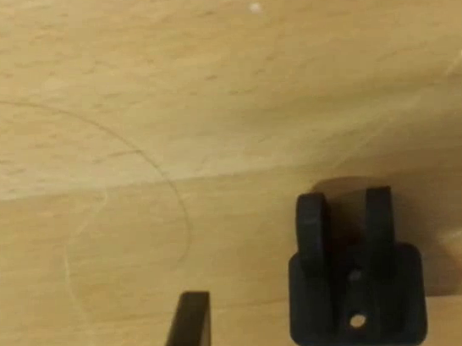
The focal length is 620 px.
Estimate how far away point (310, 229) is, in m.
0.167
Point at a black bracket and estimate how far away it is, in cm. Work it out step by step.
Position in the image: (357, 298)
Edge pixels: (288, 270), (422, 266)
Apparent size = sqrt((422 - 288)^2 + (270 - 266)^2) = 134 px
Real size: about 3.9 cm
Distance = focal length * real size / apparent size = 620 * 3.9 / 134 = 18.0 cm
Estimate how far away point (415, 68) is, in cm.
15.9
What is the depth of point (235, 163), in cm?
18.3
